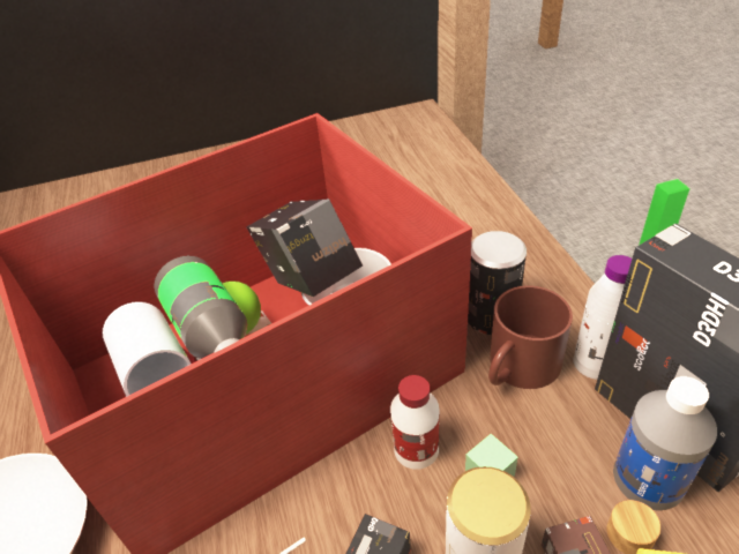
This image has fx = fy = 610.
What's the depth of the box seen at 305,246 in this frame in centimeters? Round it. Number only. -> 59
What's the depth of the point at 2,292 in this frame in centimeters? Round it. Number only. -> 57
What's the depth of the bottle seen at 601,316 in this frame in centimeters? Round it. Number only. -> 65
What's the depth of the point at 155,151 in this frame in centimeters? Round it. Number only. -> 115
What's the depth of the point at 30,212 in this frame in centimeters? Round it. Number only. -> 105
What's the depth of the point at 698,419 in this frame in centimeters? Round it. Number only. -> 53
